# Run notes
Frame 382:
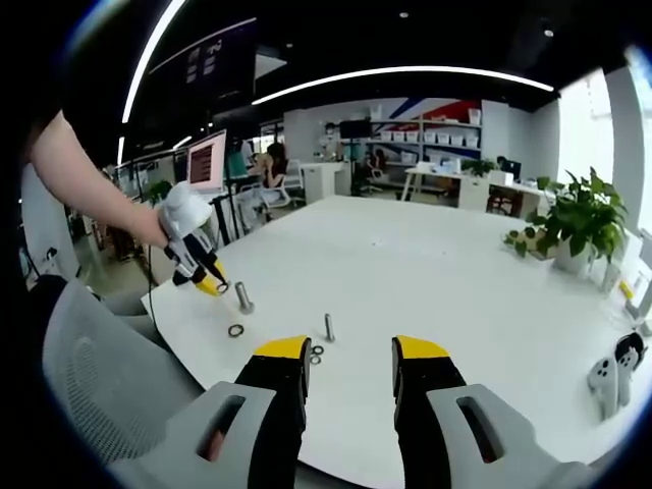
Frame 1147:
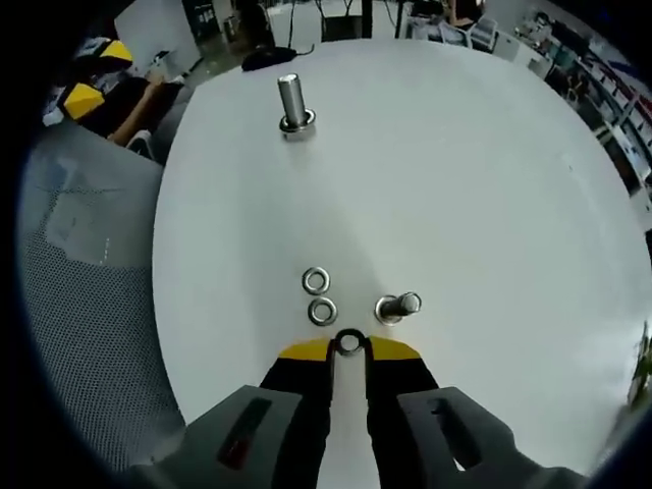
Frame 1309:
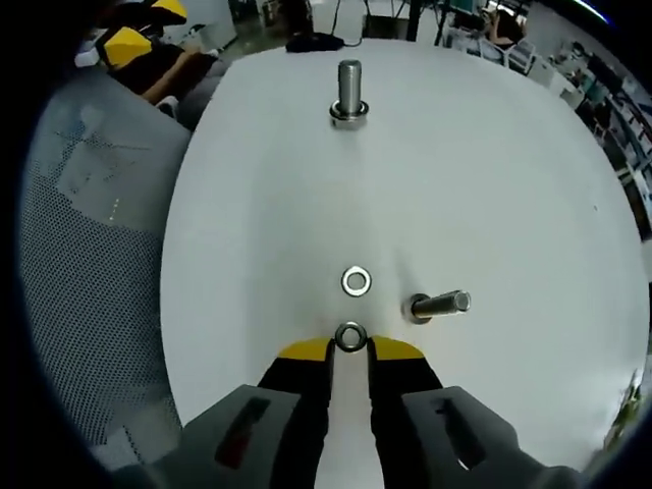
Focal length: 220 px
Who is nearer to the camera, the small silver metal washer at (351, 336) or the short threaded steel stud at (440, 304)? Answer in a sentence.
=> Between the small silver metal washer at (351, 336) and the short threaded steel stud at (440, 304), the one closer to the camera is the short threaded steel stud.
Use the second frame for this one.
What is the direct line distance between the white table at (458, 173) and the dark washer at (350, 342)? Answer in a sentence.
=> The distance from the white table at (458, 173) to the dark washer at (350, 342) is 0.172 m.
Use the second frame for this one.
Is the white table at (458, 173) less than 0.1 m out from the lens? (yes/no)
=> no
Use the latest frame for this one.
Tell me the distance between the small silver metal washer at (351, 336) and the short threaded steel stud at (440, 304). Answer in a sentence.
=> From the small silver metal washer at (351, 336) to the short threaded steel stud at (440, 304) it is 0.060 m.
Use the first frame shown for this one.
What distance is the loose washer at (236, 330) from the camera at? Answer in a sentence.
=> The loose washer at (236, 330) has a depth from the camera of 0.351 m.
